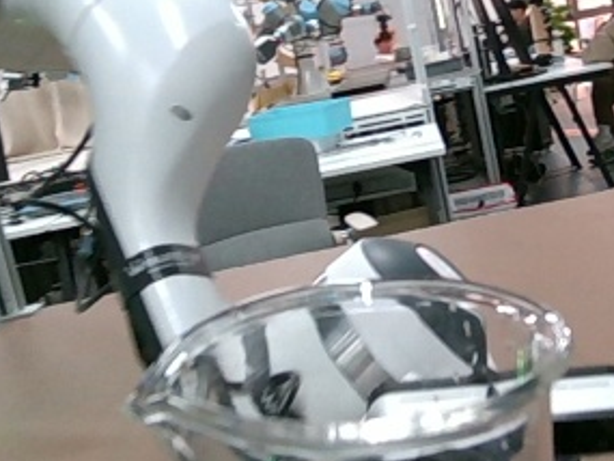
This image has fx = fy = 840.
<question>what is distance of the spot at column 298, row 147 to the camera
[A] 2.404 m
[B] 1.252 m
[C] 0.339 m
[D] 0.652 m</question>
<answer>A</answer>
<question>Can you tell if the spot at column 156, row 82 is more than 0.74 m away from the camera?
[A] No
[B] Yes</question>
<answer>A</answer>
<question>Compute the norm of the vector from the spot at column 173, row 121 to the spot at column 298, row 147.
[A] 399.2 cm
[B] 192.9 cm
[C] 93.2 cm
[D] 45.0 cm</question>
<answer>B</answer>
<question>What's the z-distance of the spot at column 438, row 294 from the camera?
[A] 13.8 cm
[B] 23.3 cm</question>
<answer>A</answer>
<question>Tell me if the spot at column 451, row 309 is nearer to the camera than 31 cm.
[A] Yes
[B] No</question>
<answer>A</answer>
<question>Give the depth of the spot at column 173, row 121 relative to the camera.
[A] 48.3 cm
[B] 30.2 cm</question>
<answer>A</answer>
